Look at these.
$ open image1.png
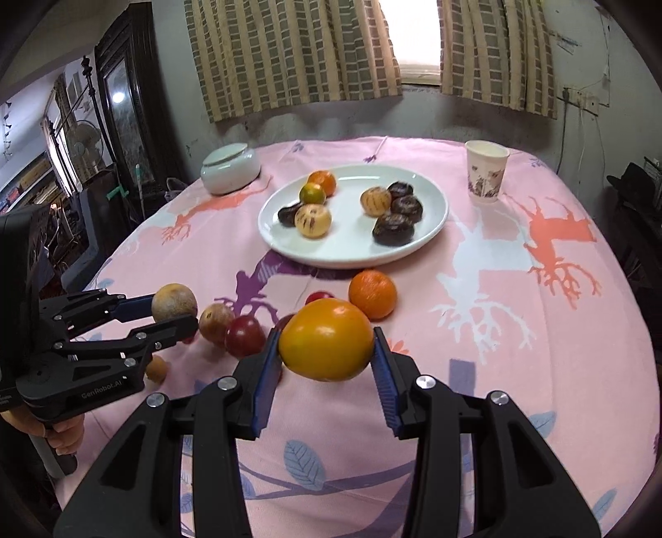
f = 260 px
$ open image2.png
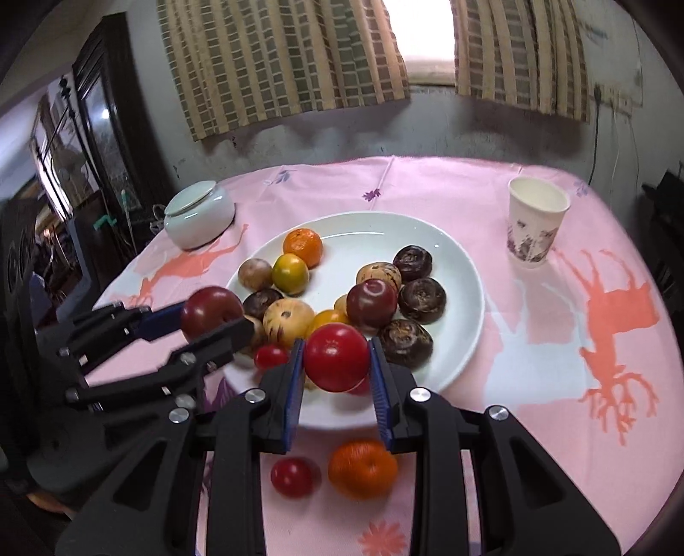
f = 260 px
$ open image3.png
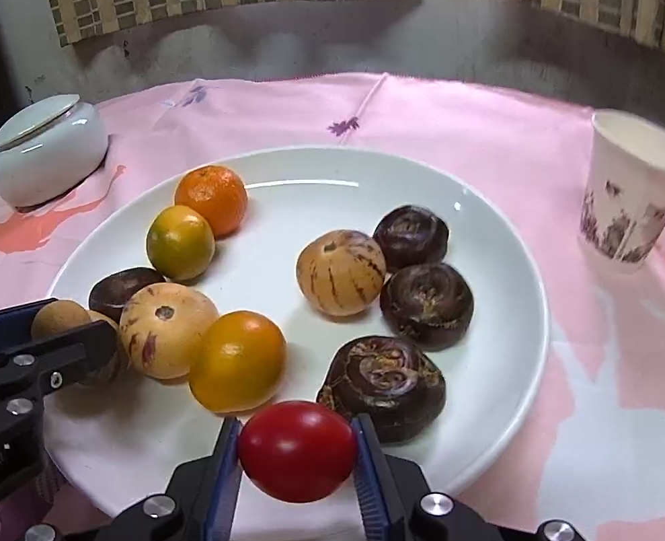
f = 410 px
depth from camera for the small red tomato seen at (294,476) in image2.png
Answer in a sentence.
As far as I can tell, the small red tomato seen at (294,476) in image2.png is 13.6 cm from the camera.
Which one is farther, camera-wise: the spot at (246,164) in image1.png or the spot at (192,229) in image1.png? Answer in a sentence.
Looking at the spot at (246,164) in image1.png and the spot at (192,229) in image1.png, the one further back is the spot at (246,164) in image1.png.
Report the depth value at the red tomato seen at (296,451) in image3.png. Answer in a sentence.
The red tomato seen at (296,451) in image3.png is at a depth of 9.4 cm.
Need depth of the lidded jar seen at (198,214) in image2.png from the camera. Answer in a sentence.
From where the picture was taken, the lidded jar seen at (198,214) in image2.png is about 37.8 cm away.
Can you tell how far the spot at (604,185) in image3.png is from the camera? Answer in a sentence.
The distance between the camera and the spot at (604,185) in image3.png comes out to 19.5 cm.
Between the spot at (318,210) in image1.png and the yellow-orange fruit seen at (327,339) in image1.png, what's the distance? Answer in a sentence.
Going straight from the spot at (318,210) in image1.png to the yellow-orange fruit seen at (327,339) in image1.png covers 23.6 cm.
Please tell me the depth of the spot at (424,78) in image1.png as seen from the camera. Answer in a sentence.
From where the picture was taken, the spot at (424,78) in image1.png is about 71.6 cm away.
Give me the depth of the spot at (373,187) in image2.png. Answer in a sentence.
Measured from the camera, the spot at (373,187) in image2.png is 40.5 cm away.
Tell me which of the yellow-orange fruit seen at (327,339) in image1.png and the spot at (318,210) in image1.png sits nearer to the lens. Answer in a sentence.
Of the yellow-orange fruit seen at (327,339) in image1.png and the spot at (318,210) in image1.png, the lower depth value goes to the yellow-orange fruit seen at (327,339) in image1.png.
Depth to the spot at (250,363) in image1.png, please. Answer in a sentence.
The spot at (250,363) in image1.png sits 8.9 cm from the camera.
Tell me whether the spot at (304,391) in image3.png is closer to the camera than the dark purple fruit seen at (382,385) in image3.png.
nope
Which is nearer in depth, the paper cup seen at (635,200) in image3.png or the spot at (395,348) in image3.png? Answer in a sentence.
Of the two, the paper cup seen at (635,200) in image3.png and the spot at (395,348) in image3.png, the one nearest the camera is the spot at (395,348) in image3.png.
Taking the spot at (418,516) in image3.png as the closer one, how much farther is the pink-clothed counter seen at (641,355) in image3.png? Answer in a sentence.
The depth gap between the spot at (418,516) in image3.png and the farther pink-clothed counter seen at (641,355) in image3.png is 10.2 cm.
